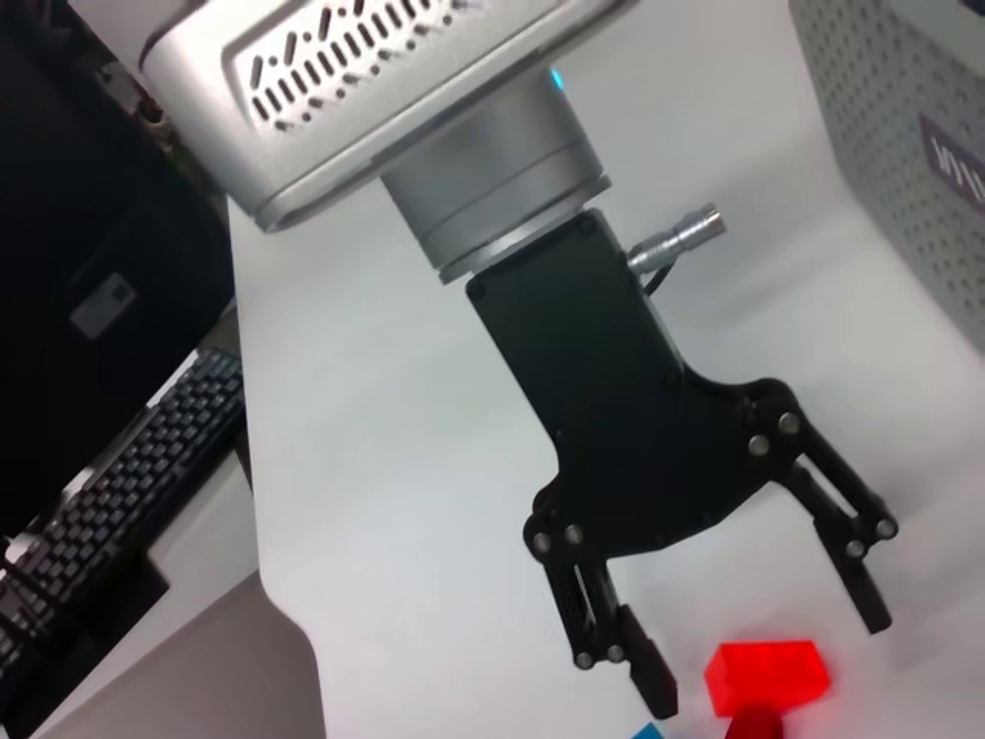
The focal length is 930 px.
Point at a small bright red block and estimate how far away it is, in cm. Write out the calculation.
Pixel: (781, 676)
Opposite edges: (707, 681), (827, 674)
Size in the image = √((827 - 707)² + (681 - 674)²) = 120 px
Real size ≈ 3.7 cm
Depth = focal length × real size / size in the image = 930 × 3.7 / 120 = 28.7 cm
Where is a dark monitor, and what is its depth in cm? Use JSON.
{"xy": [114, 253], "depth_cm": 71.8}
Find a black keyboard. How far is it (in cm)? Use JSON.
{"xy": [128, 501], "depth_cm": 83.4}
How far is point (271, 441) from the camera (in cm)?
49.6
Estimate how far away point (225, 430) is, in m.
0.838
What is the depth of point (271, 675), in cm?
68.1
